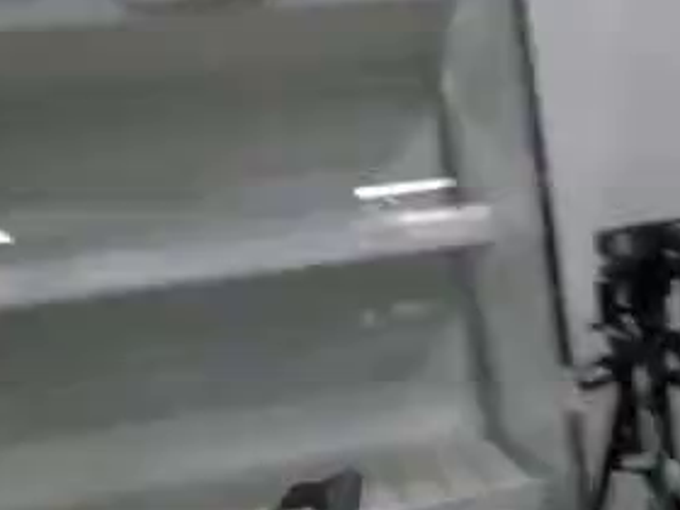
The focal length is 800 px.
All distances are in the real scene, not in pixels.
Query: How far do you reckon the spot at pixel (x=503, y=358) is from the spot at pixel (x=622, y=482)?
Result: About 1.3 feet.
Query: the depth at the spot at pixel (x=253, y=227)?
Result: About 4.6 feet.
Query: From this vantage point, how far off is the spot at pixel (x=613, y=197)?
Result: About 5.3 feet.
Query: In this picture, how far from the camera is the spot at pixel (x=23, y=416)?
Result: About 4.4 feet.
